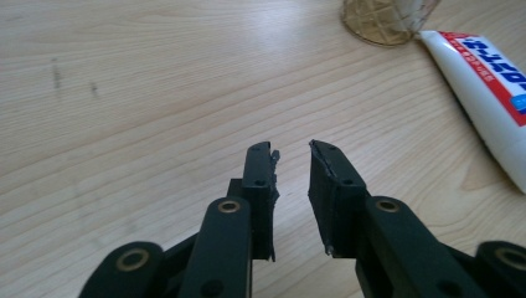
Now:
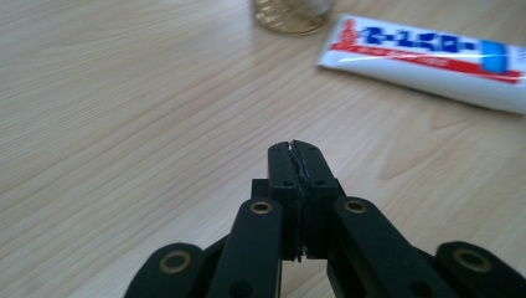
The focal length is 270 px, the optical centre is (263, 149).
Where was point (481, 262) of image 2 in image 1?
on the gripper
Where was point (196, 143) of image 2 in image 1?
[288, 127]
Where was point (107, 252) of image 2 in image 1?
[200, 214]
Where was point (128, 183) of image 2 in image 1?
[221, 152]
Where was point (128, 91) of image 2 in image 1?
[222, 67]
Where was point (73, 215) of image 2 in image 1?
[167, 172]
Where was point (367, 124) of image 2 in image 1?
[451, 139]
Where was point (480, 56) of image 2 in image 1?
out of view
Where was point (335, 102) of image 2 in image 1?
[420, 113]
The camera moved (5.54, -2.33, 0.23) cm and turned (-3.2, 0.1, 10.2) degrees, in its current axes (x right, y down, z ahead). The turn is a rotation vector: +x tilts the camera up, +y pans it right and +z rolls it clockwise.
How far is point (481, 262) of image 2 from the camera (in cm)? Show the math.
In image 1: it moves with the camera, so can't triangulate
Estimated depth ≈ 5.5 cm
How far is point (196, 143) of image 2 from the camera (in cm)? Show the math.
In image 1: (288, 127)
Lens distortion: small
Without the rotation = (288, 127) rotated by (3.2, -0.1, -10.2) degrees = (282, 108)
Disparity in x = 282 − 196 = 86 px
Pixels from centre = 282 − 263 = 19 px
Depth = (focal length × move right − pixels from centre × move ahead) / disparity = (270 × 5.54 − 19 × 0.23) / 86 = (1495.8 − 4.37) / 86 = 1491.43 / 86 = 17.3 cm
